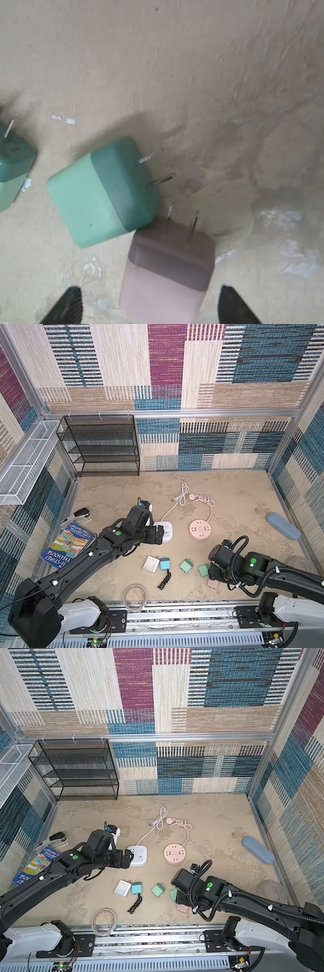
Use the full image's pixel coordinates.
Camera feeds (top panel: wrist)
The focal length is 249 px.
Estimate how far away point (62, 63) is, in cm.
13.7
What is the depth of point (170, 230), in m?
0.129
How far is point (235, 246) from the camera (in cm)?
13.4
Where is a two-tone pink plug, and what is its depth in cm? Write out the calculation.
Pixel: (167, 274)
Edge pixels: (126, 260), (206, 291)
Size in the image = sqrt((206 - 126)^2 + (291 - 260)^2) = 86 px
Actual size: about 3.8 cm
Depth = focal length * actual size / size in the image = 249 * 3.8 / 86 = 11.0 cm
